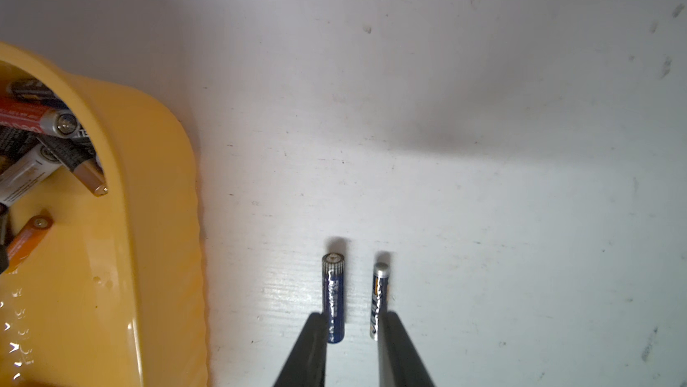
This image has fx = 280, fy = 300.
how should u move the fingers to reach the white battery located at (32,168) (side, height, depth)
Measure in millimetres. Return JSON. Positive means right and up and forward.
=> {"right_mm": -175, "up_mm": 20, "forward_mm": 72}
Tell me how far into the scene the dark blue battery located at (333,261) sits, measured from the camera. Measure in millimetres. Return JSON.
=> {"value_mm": 155}
